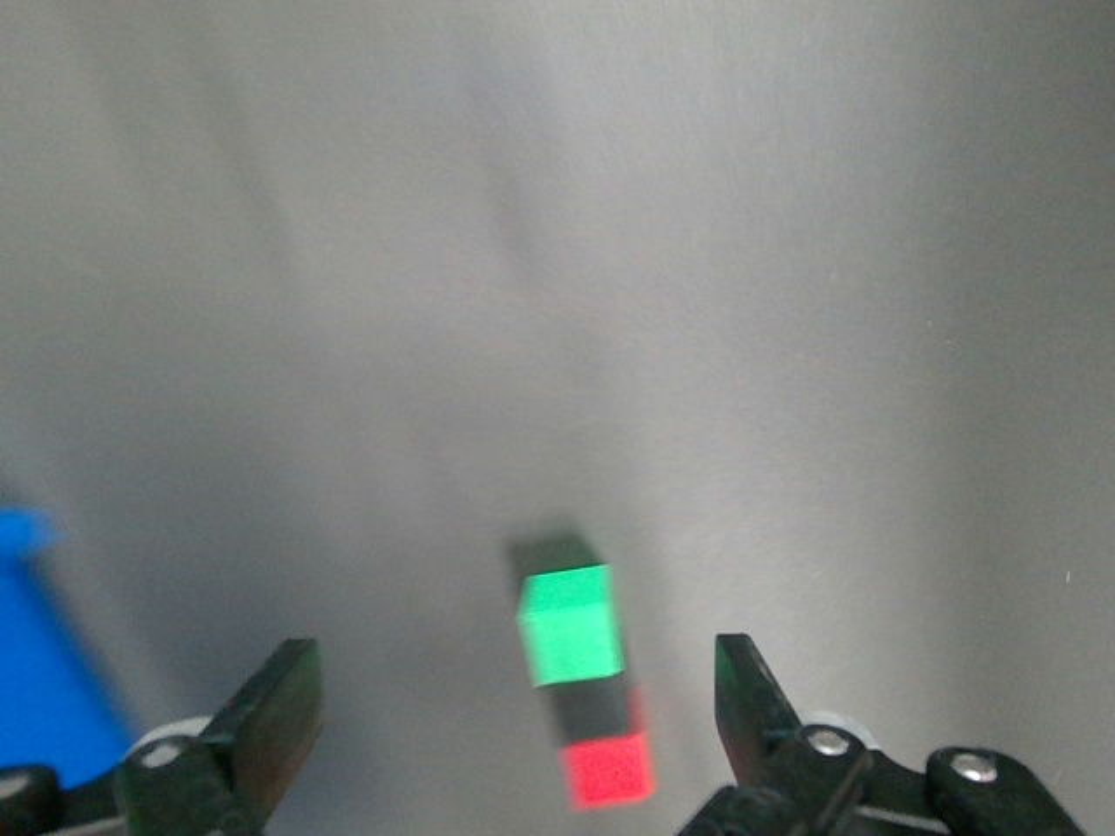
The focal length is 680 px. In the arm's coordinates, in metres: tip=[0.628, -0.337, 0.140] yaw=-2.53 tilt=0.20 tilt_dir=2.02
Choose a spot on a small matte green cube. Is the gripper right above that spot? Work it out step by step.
Small matte green cube: at (567, 613)
Going straight down, the gripper lands at: (549, 474)
Gap right in the image ≈ 0.008 m
Gap up in the image ≈ -0.047 m
Image right, in the arm's axes = (cos(yaw), sin(yaw)) = (cos(-2.53), sin(-2.53)) = (-0.819, -0.574)
Image up, in the arm's axes = (-sin(yaw), cos(yaw)) = (0.574, -0.819)
Move = gap right × image right + gap up × image up = 0.008 × (-0.819, -0.574) + (-0.047) × (0.574, -0.819) = (-0.034, 0.034) m
Goal = tip + move = (0.628, -0.337) + (-0.034, 0.034) = (0.594, -0.303) m
Length of the move = √((-0.034)² + 0.034²) = 0.048 m
Lined up (within 0.02 m)? 0.048 ≥ 0.02, so no
